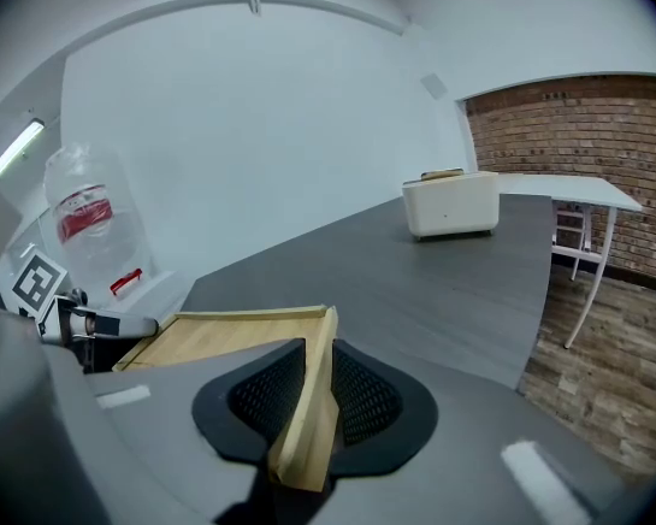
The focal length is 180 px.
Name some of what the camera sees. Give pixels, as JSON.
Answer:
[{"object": "thin wooden wall", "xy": [313, 406]}]

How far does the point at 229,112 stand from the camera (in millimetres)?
537

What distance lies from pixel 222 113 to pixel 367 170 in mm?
735

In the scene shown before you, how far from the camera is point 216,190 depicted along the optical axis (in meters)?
0.596

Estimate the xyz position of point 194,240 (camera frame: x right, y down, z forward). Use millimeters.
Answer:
(-509, -83, 595)

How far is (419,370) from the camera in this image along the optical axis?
145mm

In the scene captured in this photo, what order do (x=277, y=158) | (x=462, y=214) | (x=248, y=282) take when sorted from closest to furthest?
1. (x=462, y=214)
2. (x=248, y=282)
3. (x=277, y=158)

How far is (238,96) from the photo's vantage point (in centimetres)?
53.4

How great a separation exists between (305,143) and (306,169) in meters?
0.118

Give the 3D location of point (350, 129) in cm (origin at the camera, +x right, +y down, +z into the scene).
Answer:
(12.1, -67.8, 80.0)

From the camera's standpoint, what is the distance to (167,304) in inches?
16.20

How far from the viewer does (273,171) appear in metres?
0.683

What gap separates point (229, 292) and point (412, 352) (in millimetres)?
435

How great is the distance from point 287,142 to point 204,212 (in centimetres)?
44.7

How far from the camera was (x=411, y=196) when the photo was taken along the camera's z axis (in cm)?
35.0

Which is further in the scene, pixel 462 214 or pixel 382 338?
pixel 462 214

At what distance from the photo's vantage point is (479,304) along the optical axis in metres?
0.184

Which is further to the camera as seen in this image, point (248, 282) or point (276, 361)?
point (248, 282)
